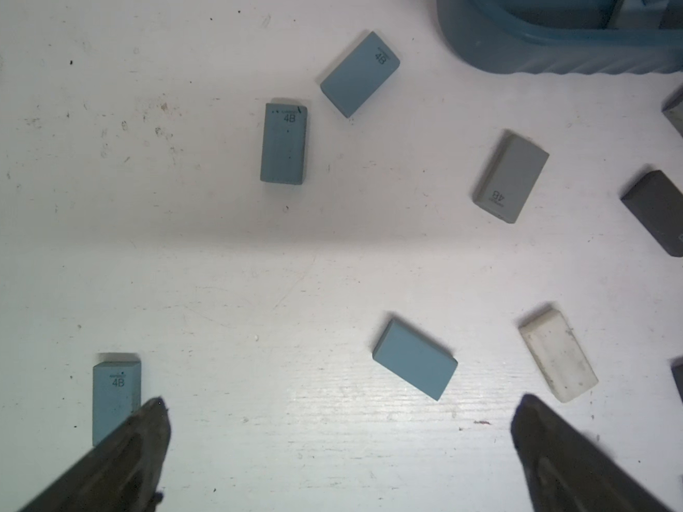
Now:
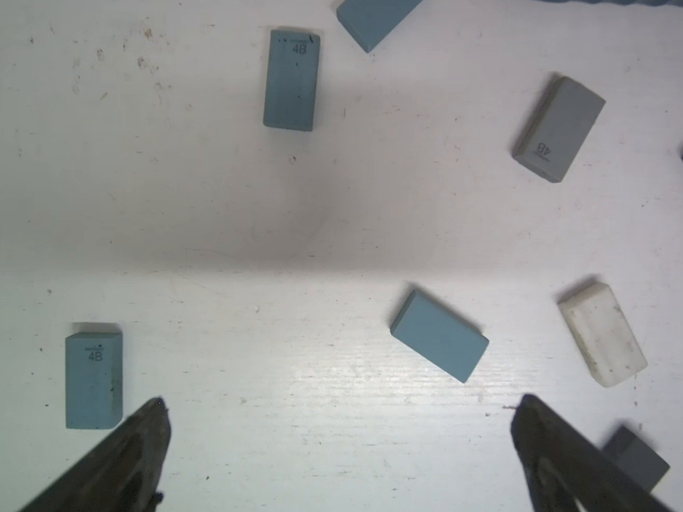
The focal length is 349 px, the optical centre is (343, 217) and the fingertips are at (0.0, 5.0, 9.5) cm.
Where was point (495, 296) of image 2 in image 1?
[464, 322]
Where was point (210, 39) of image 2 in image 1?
[215, 110]
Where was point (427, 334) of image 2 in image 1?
[404, 358]
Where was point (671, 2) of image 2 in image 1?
[601, 71]
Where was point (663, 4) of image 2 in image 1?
[594, 72]
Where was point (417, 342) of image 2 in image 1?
[395, 365]
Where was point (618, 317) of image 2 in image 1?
[570, 340]
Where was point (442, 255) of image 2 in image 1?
[416, 288]
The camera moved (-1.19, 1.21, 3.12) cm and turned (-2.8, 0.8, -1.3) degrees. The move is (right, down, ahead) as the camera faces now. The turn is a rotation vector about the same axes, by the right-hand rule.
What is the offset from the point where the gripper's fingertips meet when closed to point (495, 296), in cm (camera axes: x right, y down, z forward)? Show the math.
Same point in image 1: (464, 322)
Lens distortion: small
Without the rotation = (464, 322) rotated by (2.8, -0.8, 1.3) degrees = (455, 306)
Parallax in x = 455 - 495 = -40 px
Pixels from centre = 455 - 343 = 112 px
Depth = (focal length * move right - pixels from centre * move ahead) / parallax = (349 * (-1.19) - 112 * 3.12) / (-40) = (-415.31 - 349.44) / (-40) = -764.75 / (-40) = 19.1 cm
Right of the camera ≈ 8.3 cm
Down from the camera ≈ 4.0 cm
From the fingertips = (right, down, depth) - fingertips = (8.3, 4.0, 19.1) - (0.0, 5.0, 9.5) = (8.3, -1.0, 9.6) cm
Between the fingers? no
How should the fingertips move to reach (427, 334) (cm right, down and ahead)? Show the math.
Same point in image 1: (404, 358)
Lens distortion: small
Without the rotation = (404, 358) rotated by (2.8, -0.8, 1.3) degrees = (395, 339)
Parallax in x = 395 - 427 = -32 px
Pixels from centre = 395 - 343 = 52 px
Depth = (focal length * move right - pixels from centre * move ahead) / parallax = (349 * (-1.19) - 52 * 3.12) / (-32) = (-415.31 - 162.24) / (-32) = -577.55 / (-32) = 18.0 cm
Right of the camera ≈ 4.3 cm
Down from the camera ≈ 5.7 cm
From the fingertips = (right, down, depth) - fingertips = (4.3, 5.7, 18.0) - (0.0, 5.0, 9.5) = (4.3, 0.7, 8.5) cm
Between the fingers? no
